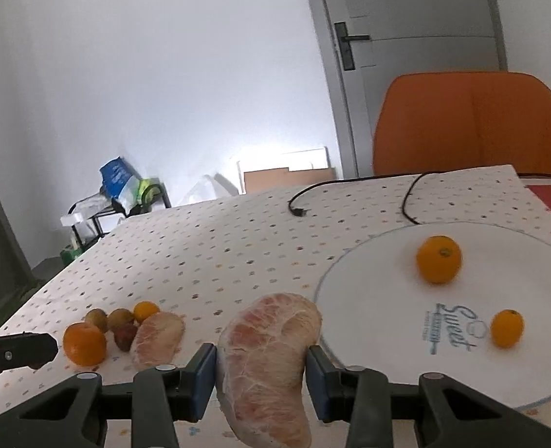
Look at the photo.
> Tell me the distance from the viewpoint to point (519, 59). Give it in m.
1.18
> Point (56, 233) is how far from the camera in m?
2.34
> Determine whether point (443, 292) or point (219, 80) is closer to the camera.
point (443, 292)
